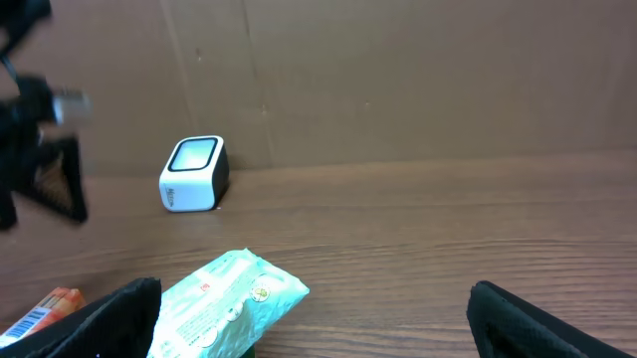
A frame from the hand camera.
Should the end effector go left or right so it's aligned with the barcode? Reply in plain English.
My answer: left.
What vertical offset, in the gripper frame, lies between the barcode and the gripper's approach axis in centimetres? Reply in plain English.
15.4 cm down in the tool frame.
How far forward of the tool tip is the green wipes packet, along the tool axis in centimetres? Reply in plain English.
That'd be 7.6 cm.
